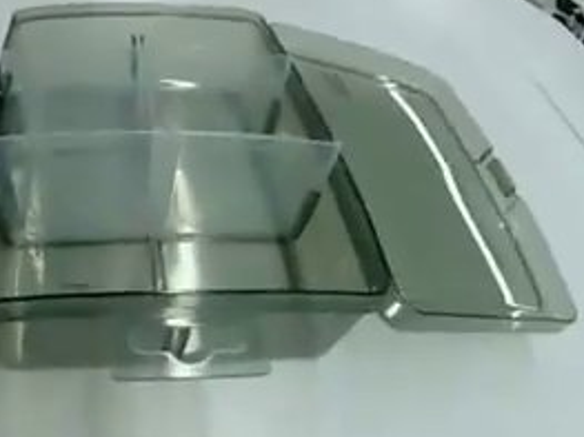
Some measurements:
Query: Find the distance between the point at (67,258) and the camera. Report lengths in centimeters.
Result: 15.2 cm
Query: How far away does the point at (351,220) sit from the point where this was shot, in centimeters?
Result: 15.2 cm
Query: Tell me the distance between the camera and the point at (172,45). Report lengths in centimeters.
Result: 21.8 cm
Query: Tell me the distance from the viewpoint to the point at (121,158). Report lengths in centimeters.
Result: 13.5 cm
